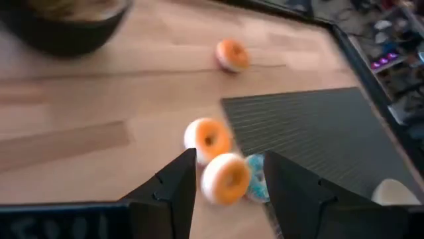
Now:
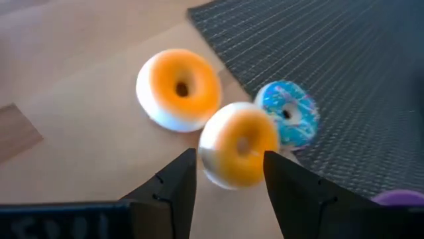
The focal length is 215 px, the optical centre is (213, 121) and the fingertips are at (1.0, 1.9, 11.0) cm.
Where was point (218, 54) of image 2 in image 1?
[233, 128]
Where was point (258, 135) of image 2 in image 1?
[240, 178]
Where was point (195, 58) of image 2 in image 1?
[221, 127]
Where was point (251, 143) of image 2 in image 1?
[234, 182]
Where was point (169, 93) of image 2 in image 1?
[202, 141]
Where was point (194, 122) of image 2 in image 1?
[207, 160]
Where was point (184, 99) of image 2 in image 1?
[208, 146]
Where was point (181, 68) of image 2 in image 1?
[212, 129]
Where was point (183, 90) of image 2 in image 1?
[208, 142]
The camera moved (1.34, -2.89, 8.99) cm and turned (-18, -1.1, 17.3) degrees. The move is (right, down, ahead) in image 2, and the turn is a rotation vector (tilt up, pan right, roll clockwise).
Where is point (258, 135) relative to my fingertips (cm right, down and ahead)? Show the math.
Same point in image 1: (240, 178)
Lens distortion: small
With the camera's turn undone = (240, 178) rotated by (18, 1.1, -17.3) degrees = (249, 99)
Disparity in y = 99 - 135 = -36 px
Pixels from centre = 99 - 121 = -22 px
Depth = (focal length × move down - pixels from centre × move ahead) / disparity = (215 × (-2.89) - (-22) × 8.99) / (-36) = (-621.35 - (-197.78)) / (-36) = -423.57 / (-36) = 11.8 cm
Right of the camera = (x - centre x) × depth / focal length = (258 - 213) × 11.8 / 215 = 2.5 cm
Down from the camera = (y - centre y) × depth / focal length = (135 - 121) × 11.8 / 215 = 0.8 cm
From the fingertips = (right, down, depth) - fingertips = (2.5, 0.8, 11.8) - (1.0, 1.9, 11.0) = (1.5, -1.1, 0.8) cm
Between the fingers? maybe
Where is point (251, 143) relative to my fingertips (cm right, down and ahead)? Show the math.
Same point in image 1: (234, 182)
Lens distortion: small
With the camera's turn undone = (234, 182) rotated by (18, 1.1, -17.3) degrees = (244, 105)
Disparity in y = 105 - 143 = -38 px
Pixels from centre = 105 - 121 = -16 px
Depth = (focal length × move down - pixels from centre × move ahead) / disparity = (215 × (-2.89) - (-16) × 8.99) / (-38) = (-621.35 - (-143.84)) / (-38) = -477.51 / (-38) = 12.6 cm
Right of the camera = (x - centre x) × depth / focal length = (251 - 213) × 12.6 / 215 = 2.2 cm
Down from the camera = (y - centre y) × depth / focal length = (143 - 121) × 12.6 / 215 = 1.3 cm
From the fingertips = (right, down, depth) - fingertips = (2.2, 1.3, 12.6) - (1.0, 1.9, 11.0) = (1.2, -0.6, 1.6) cm
Between the fingers? no
